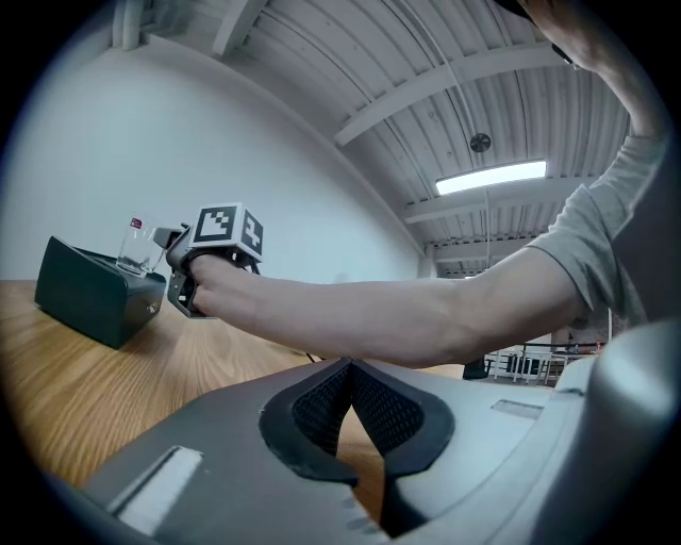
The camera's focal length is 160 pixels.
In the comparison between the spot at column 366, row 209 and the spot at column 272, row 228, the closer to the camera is the spot at column 272, row 228.
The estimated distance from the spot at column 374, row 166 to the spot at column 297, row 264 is 1.7 meters.
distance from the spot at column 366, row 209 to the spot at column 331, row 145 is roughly 0.9 meters
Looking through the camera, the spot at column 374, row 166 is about 2.0 meters away.
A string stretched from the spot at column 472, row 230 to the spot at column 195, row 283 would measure 3.8 meters.
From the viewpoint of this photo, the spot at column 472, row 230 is 2.6 meters away.
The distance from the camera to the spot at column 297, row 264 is 1.4 meters.
